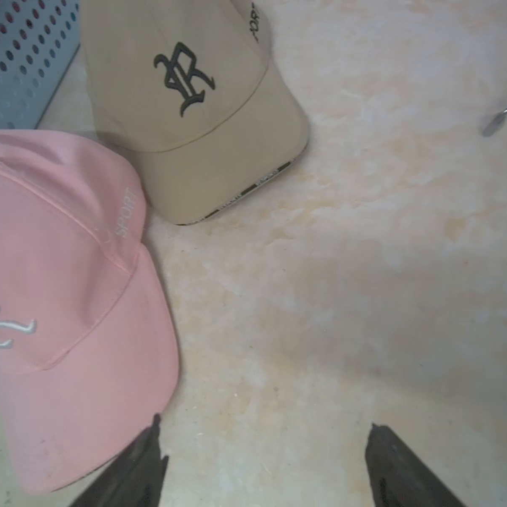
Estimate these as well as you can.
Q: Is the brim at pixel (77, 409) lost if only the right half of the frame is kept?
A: yes
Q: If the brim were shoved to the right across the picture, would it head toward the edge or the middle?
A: the middle
